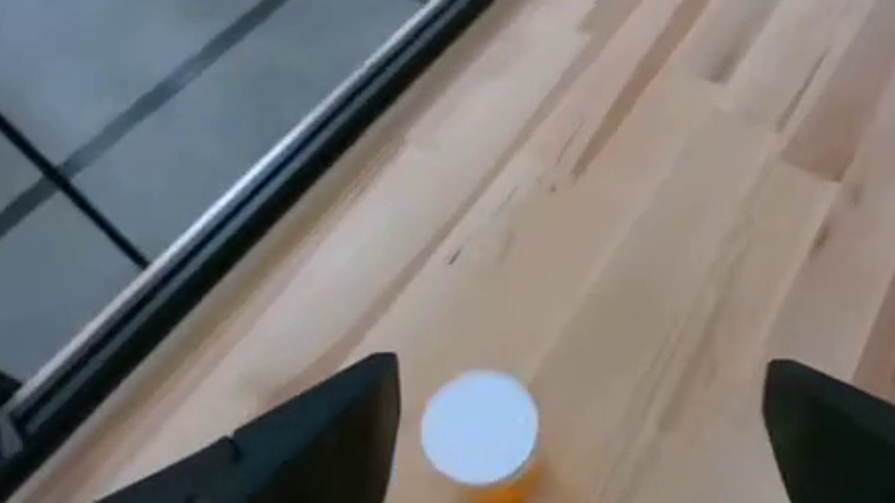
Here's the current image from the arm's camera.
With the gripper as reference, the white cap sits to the left.
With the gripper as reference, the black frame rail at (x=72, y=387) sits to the left.
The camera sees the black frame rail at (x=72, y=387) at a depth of 33.3 cm.
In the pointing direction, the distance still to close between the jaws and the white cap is 12.4 cm.
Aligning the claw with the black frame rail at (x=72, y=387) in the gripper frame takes 24.5 cm to the left and 11.1 cm down.
